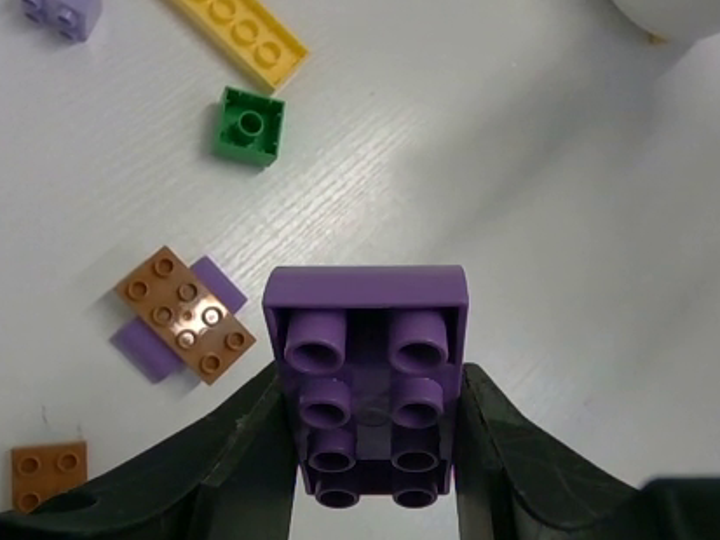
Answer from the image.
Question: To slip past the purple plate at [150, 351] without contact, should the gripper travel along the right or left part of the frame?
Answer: right

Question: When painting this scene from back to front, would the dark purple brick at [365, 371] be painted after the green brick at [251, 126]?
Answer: yes

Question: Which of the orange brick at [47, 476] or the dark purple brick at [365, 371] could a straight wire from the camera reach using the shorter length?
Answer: the dark purple brick

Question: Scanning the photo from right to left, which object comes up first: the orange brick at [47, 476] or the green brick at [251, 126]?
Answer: the green brick

